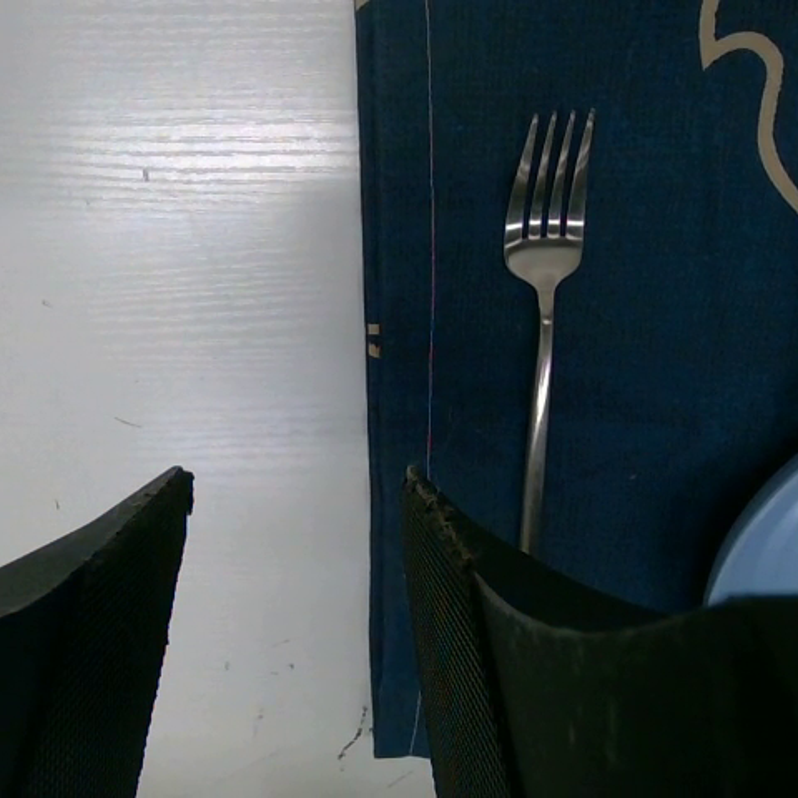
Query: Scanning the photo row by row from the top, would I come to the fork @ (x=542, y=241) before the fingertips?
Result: yes
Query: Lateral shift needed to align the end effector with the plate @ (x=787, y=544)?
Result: right by 7.5 inches
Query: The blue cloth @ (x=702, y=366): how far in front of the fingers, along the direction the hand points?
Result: roughly 3.1 inches
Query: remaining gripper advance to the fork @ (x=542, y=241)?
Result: roughly 4.2 inches
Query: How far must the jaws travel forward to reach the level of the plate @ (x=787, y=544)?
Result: roughly 1.5 inches
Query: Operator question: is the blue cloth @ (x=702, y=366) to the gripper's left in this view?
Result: no
